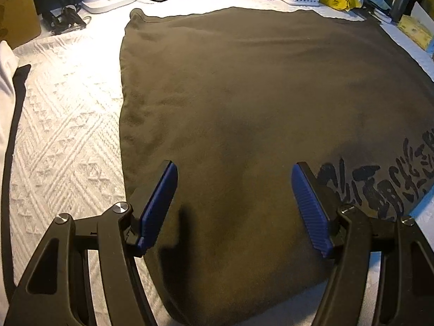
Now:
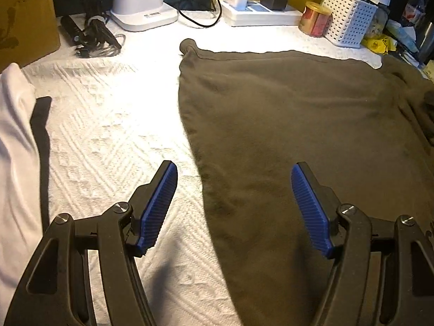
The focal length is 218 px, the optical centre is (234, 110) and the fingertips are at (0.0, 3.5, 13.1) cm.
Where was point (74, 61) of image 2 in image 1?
[49, 38]
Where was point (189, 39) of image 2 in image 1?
[136, 8]
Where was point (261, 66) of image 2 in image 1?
[203, 23]
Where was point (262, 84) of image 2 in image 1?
[205, 38]
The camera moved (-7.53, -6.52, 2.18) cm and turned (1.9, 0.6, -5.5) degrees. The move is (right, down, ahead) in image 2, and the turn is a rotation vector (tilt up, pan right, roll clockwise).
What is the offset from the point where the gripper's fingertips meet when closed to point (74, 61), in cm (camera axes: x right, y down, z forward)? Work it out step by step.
In image 1: (49, 38)
Lens distortion: too large to triangulate
Depth by eye ≈ 19.1 cm
Right of the camera ≈ -17.9 cm
Down from the camera ≈ -5.5 cm
From the fingertips = (right, down, depth) − fingertips = (-17.9, -5.5, 19.1) − (0.0, 3.5, 13.1) = (-17.9, -9.0, 6.0) cm
Between the fingers? no
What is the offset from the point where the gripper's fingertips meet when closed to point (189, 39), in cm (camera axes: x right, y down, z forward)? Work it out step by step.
In image 1: (136, 8)
Lens distortion: too large to triangulate
Depth by eye ≈ 24.8 cm
Right of the camera ≈ -5.4 cm
Down from the camera ≈ -8.5 cm
From the fingertips = (right, down, depth) − fingertips = (-5.4, -8.5, 24.8) − (0.0, 3.5, 13.1) = (-5.4, -12.0, 11.7) cm
Between the fingers? no
